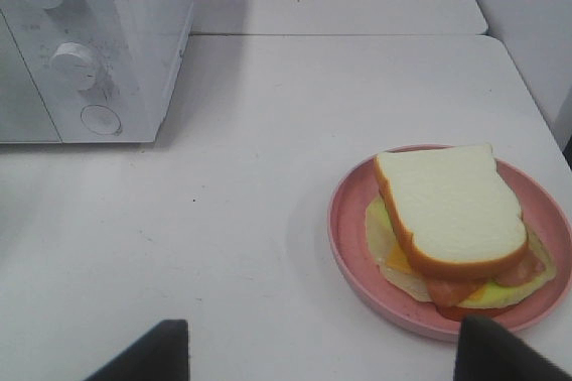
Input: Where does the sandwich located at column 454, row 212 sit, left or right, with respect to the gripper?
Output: right
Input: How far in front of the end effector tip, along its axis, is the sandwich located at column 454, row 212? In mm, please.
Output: 280 mm
